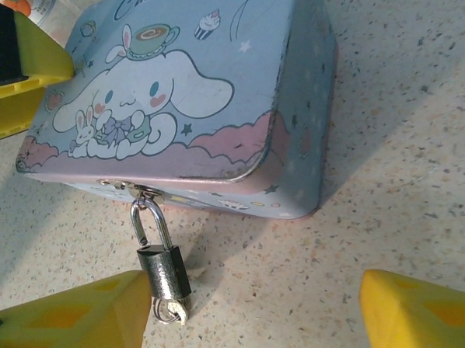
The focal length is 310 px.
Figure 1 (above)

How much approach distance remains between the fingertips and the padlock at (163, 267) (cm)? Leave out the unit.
5.6
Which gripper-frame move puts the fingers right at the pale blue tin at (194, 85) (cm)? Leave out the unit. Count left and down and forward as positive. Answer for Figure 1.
(+2.6, -4.8, +6.8)
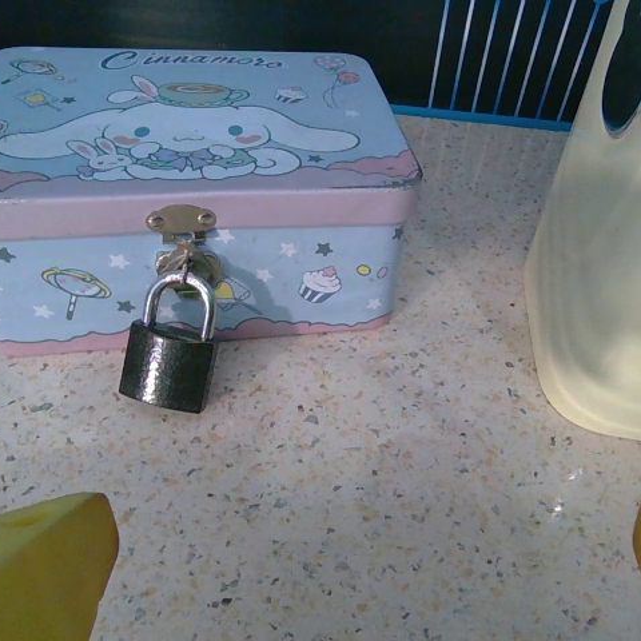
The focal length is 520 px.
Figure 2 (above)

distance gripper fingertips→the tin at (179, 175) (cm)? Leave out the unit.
13.7
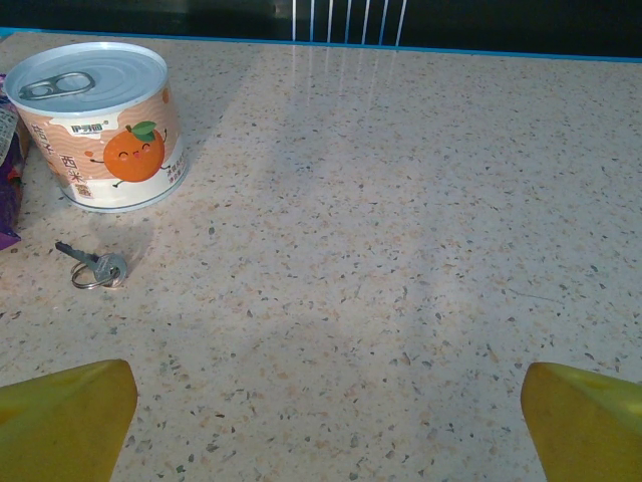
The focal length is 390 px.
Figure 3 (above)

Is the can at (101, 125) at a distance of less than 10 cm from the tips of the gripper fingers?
no
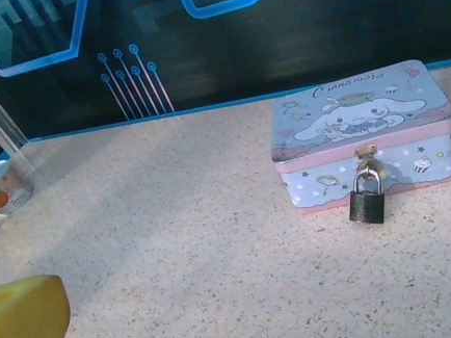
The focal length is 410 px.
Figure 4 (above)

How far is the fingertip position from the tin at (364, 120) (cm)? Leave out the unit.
32.3
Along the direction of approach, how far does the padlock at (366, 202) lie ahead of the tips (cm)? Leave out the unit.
24.8
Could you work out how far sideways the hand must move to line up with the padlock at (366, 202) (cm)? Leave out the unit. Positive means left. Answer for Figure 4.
-9.4
